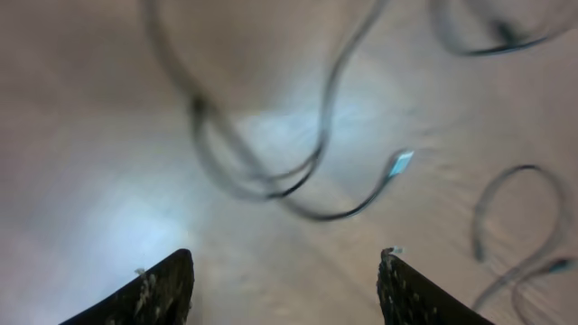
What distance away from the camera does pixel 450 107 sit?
0.332 meters

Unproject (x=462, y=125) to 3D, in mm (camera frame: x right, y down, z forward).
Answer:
(202, -44, 341)

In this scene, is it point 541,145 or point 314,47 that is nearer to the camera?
point 314,47

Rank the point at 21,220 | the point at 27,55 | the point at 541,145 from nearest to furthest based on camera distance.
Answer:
the point at 27,55, the point at 21,220, the point at 541,145

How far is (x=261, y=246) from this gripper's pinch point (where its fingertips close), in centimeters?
27.4

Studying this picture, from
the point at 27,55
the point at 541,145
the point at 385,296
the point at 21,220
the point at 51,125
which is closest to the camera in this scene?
the point at 385,296

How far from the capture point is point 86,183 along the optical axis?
1.021 ft

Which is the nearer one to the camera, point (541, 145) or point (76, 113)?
point (76, 113)

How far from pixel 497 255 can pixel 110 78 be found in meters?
0.527

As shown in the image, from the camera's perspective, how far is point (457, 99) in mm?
330

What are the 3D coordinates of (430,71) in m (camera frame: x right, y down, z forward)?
(0.152, -0.099, 0.316)

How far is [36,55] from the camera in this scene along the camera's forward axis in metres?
0.269

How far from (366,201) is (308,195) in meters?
0.072

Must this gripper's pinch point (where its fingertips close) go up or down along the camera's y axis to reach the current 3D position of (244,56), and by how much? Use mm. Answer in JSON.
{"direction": "up", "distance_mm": 140}

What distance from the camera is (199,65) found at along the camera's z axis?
0.946 feet

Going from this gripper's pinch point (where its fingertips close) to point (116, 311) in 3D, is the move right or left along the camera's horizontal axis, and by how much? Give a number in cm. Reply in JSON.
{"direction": "left", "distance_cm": 3.3}

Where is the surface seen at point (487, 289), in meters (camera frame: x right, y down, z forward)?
(0.289, 0.185, 0.425)

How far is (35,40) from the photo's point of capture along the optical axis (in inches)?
10.45

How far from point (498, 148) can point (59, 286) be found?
556mm

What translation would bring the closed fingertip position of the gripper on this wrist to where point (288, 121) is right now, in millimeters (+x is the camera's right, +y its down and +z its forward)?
(-1, -78, 220)

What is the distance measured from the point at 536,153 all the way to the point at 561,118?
0.049 m

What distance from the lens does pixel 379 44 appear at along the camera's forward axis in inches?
11.88

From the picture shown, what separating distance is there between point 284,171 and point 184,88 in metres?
0.135

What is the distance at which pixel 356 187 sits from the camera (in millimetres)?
349

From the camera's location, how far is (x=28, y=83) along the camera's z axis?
27.6cm

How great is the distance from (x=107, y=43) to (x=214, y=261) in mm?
260

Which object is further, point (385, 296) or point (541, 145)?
point (541, 145)
